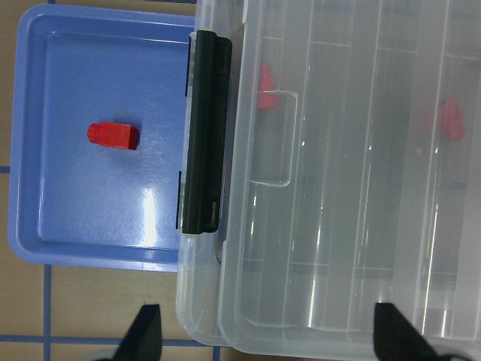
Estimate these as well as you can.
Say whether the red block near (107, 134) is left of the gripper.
Yes
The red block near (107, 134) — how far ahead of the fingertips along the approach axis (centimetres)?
29.5
